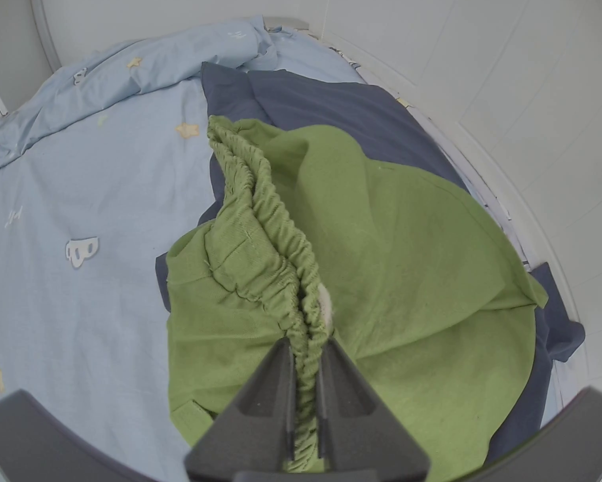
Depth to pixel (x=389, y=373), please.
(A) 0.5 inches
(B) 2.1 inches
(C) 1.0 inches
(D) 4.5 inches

(D) 4.5 inches

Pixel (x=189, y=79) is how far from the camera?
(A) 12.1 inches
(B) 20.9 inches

(A) 12.1 inches

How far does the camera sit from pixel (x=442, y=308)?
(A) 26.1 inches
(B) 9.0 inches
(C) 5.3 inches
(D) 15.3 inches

(C) 5.3 inches

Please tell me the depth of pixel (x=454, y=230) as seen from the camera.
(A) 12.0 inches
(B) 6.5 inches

(B) 6.5 inches

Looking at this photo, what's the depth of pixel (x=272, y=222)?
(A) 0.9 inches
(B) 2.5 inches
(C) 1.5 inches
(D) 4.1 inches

(D) 4.1 inches

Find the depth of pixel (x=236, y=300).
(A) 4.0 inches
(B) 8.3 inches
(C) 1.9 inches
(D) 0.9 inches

(A) 4.0 inches

